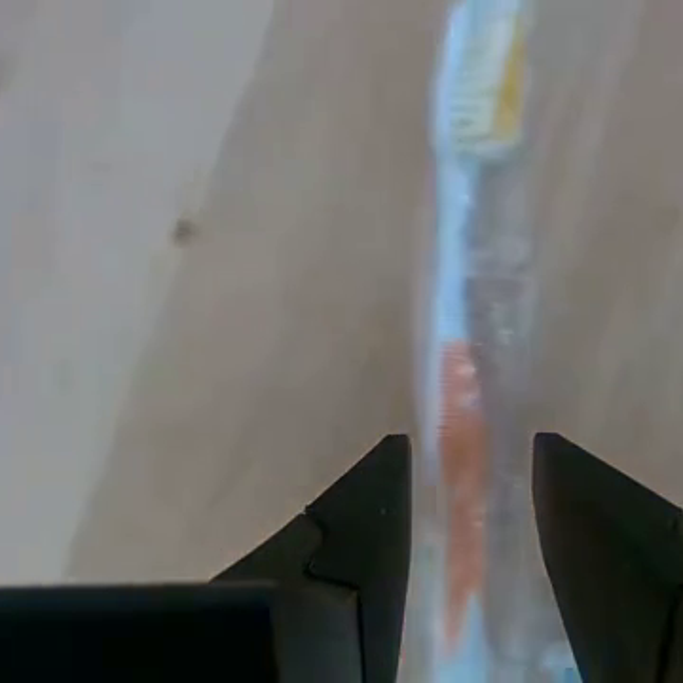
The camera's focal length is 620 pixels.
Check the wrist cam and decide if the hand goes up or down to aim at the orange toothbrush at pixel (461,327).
Up
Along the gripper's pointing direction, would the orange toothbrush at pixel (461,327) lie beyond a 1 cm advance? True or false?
True
